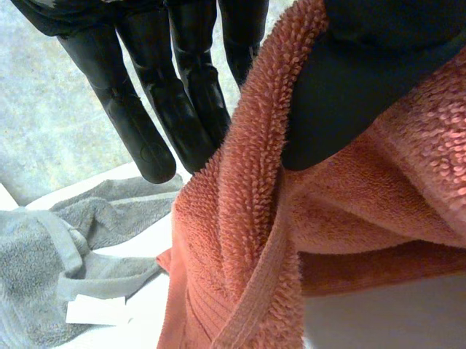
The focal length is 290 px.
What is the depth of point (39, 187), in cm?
63.9
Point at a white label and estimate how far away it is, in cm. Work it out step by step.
Pixel: (99, 310)
Endpoints: (67, 308), (128, 311)
Span in the image = √((128 - 67)² + (311 - 308)²) = 61 px
Physical span ≈ 4.8 cm
Distance = focal length · physical span / span in the image = 290 · 4.8 / 61 = 22.8 cm
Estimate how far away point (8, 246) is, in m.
0.30
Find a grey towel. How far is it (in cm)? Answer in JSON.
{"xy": [65, 262], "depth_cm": 30.9}
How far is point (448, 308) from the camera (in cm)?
17.7
